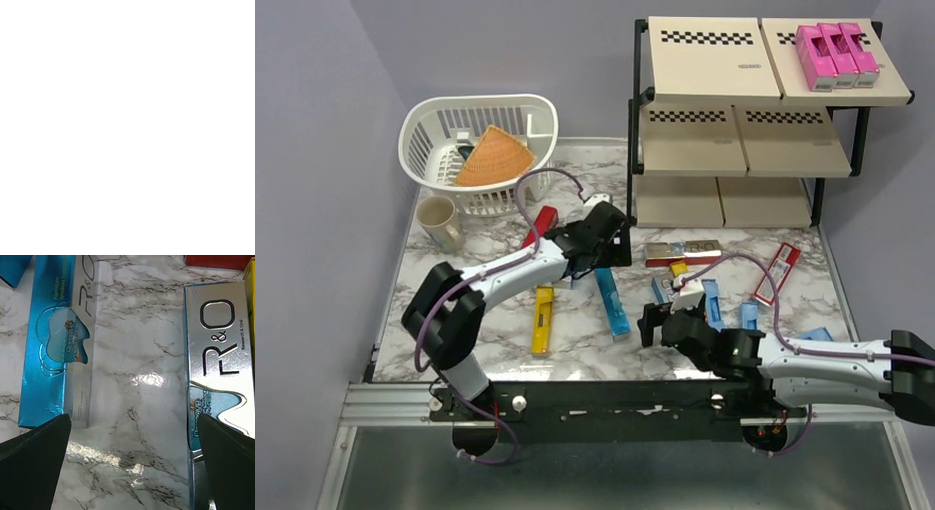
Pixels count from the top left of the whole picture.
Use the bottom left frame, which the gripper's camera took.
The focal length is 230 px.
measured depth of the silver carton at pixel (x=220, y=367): 0.17 m
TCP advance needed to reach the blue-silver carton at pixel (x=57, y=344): 0.07 m
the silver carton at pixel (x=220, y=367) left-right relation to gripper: Right
